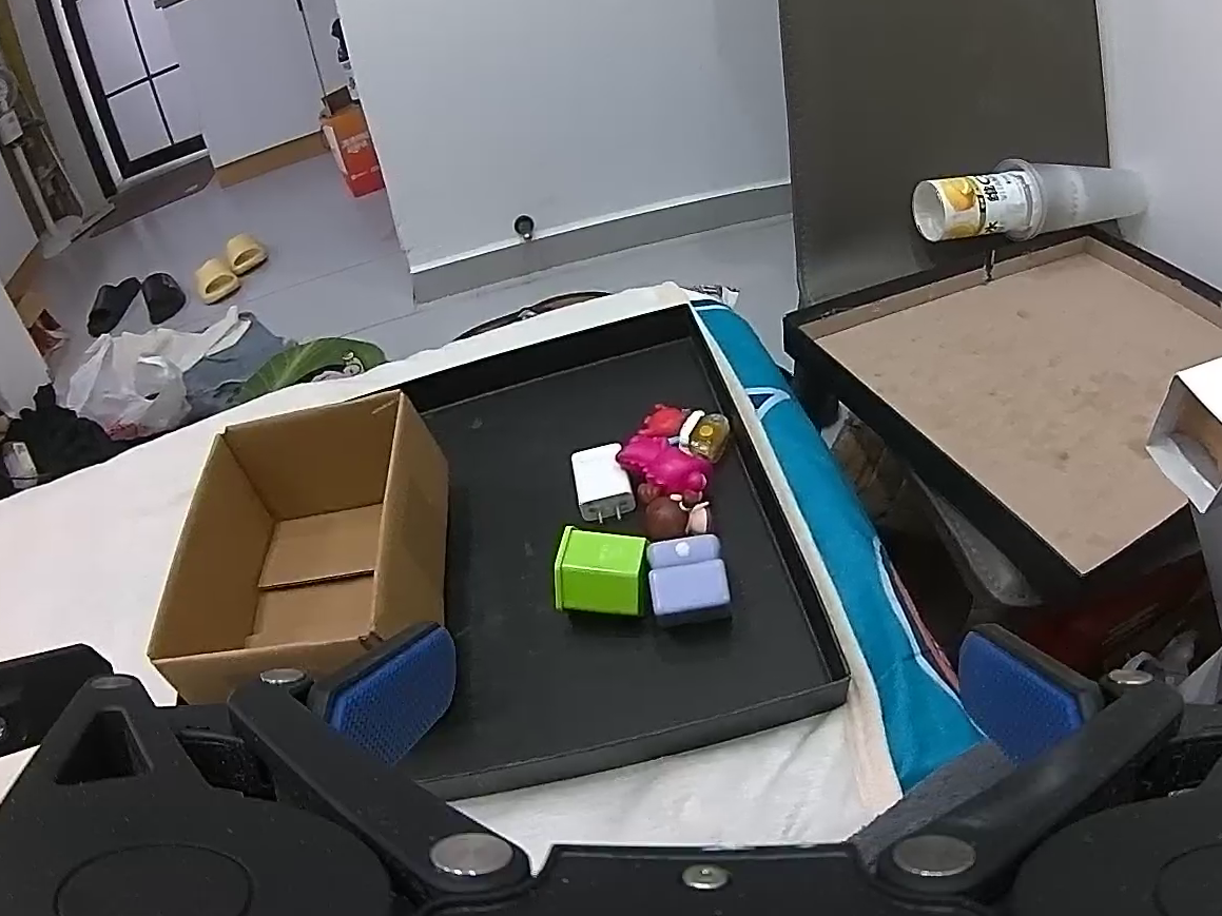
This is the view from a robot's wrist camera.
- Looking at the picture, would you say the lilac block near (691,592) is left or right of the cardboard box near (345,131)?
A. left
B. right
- B
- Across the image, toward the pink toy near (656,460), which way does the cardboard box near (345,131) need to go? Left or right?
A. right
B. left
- A
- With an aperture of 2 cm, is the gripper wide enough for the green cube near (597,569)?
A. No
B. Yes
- A
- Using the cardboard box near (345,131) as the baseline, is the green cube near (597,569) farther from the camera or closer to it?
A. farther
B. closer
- B
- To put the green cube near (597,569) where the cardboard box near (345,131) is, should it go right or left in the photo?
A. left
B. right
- A
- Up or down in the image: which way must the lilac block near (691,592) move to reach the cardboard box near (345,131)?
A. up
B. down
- A
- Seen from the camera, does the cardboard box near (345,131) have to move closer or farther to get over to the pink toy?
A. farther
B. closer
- B
